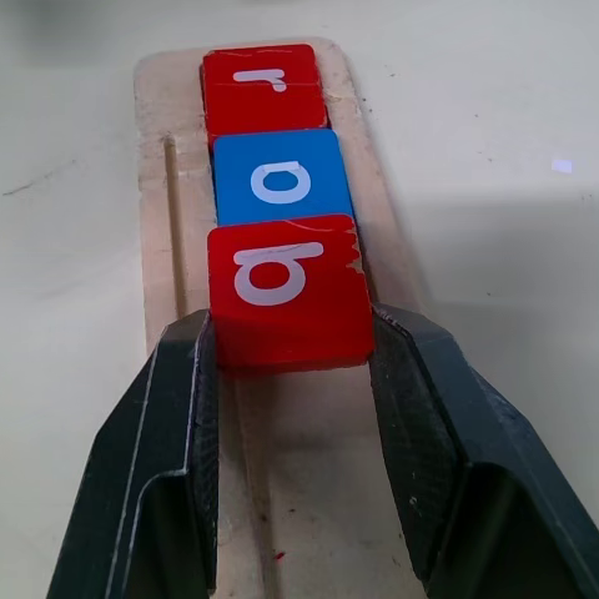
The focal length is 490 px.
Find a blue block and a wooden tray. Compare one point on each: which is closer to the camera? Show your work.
Blue block: at (281, 175), depth ~ 11.7 cm
Wooden tray: at (308, 521), depth ~ 9.2 cm
Depths: 9.2 < 11.7
Closer: wooden tray
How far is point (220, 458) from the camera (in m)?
0.097
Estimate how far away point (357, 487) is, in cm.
9.4
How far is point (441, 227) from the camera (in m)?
0.121
